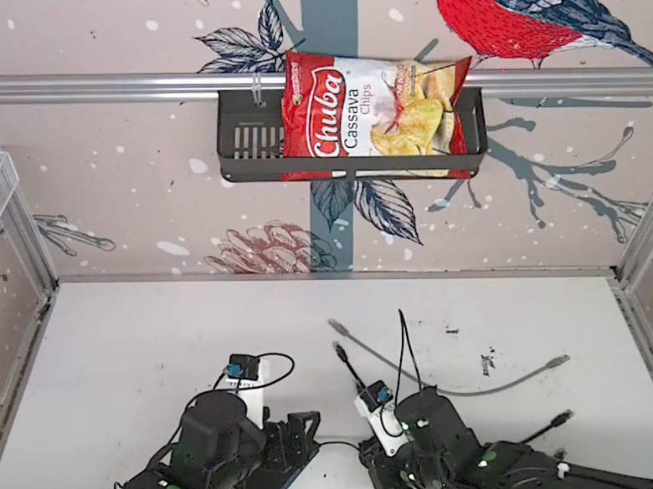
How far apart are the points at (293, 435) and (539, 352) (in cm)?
58.1
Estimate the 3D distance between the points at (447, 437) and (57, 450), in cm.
65.0
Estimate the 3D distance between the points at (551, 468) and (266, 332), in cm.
65.4
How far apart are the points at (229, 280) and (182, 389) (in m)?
0.31
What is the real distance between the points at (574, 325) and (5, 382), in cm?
108.7
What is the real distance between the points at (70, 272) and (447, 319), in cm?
78.4
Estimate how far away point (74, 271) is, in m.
1.28
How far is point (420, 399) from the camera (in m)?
0.71
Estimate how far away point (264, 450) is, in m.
0.75
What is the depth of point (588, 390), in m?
1.07
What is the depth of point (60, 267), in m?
1.27
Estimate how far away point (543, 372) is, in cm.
108.7
